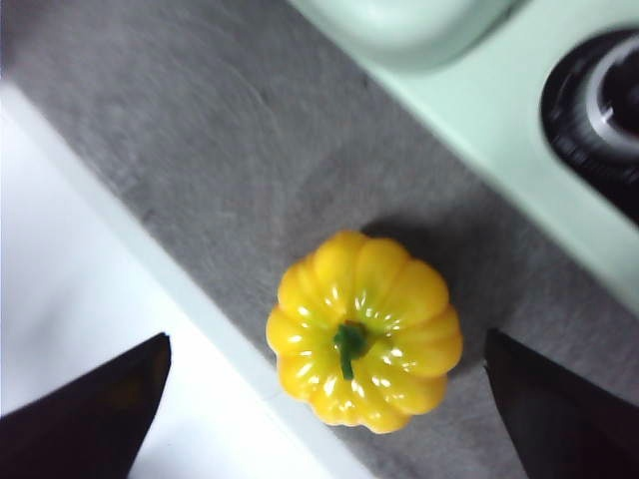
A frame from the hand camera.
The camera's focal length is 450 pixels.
Is the pumpkin seen at (364, 330) nearer than 10 cm to the camera or not? Reply YES or NO.
NO
What's the distance from my viewpoint to point (392, 316)?
17.5 cm
What's nearer the camera in this picture, point (545, 326) or point (571, 442)?
point (571, 442)
What distance separates point (480, 398) from the camera?
21.2 cm
Distance between point (446, 163) and the pumpkin seen at (364, 330) please
8.8 cm
